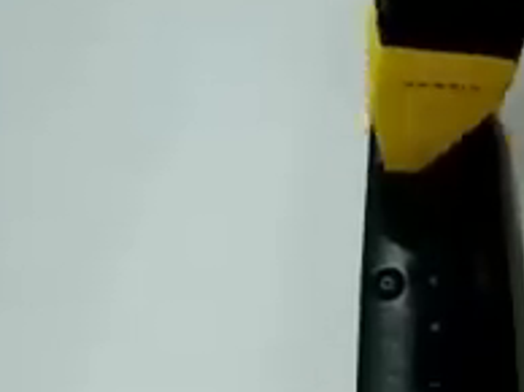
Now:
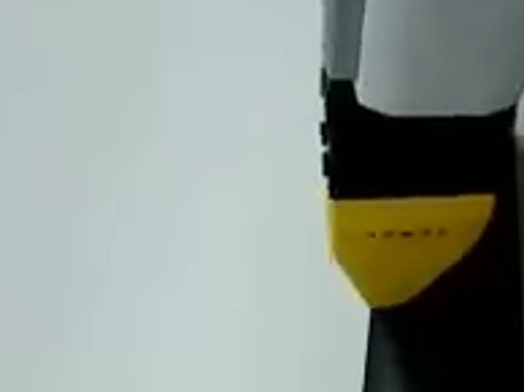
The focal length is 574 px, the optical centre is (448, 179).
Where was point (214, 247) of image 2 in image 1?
[209, 229]
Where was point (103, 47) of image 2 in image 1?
[96, 23]
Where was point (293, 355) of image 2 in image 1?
[290, 341]
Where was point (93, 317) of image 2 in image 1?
[85, 301]
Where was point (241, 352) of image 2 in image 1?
[237, 338]
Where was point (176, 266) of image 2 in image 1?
[170, 248]
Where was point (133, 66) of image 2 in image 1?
[127, 42]
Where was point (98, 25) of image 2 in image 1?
[91, 1]
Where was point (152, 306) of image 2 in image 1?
[146, 290]
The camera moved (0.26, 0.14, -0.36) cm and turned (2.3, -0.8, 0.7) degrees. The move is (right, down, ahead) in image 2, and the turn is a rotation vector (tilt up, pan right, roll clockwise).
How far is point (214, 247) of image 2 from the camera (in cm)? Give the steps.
Match in image 1: (209, 229)
Lens distortion: too large to triangulate
Depth by eye ≈ 15.8 cm
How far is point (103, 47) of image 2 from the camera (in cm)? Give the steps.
Match in image 1: (96, 23)
Lens distortion: too large to triangulate
Depth by eye ≈ 21.3 cm
